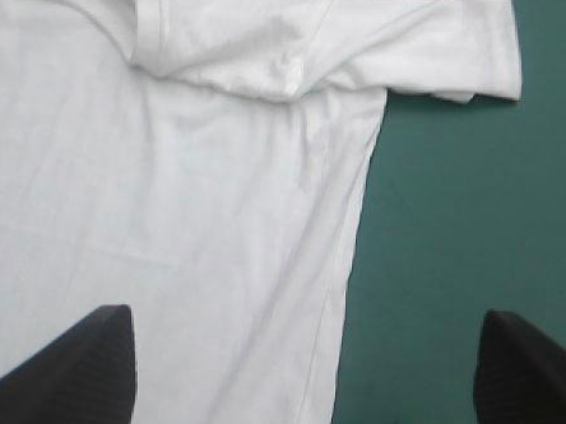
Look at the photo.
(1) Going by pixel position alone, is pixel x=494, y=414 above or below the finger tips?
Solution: Below.
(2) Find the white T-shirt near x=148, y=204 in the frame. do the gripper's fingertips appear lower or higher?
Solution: Lower.
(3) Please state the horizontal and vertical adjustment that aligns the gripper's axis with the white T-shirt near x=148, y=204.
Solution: 4.3 inches to the left / 3.7 inches down.
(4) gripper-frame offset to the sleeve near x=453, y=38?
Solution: 4.4 inches to the right / 0.4 inches up / 14.8 inches forward.
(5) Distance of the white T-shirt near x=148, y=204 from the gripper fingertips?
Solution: Roughly 13.2 inches.
